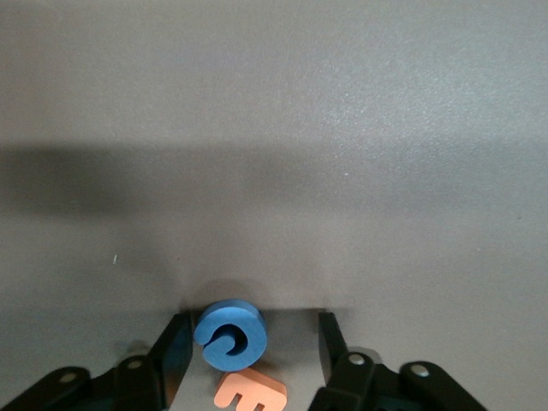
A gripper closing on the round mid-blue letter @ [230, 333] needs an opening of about 30 millimeters.
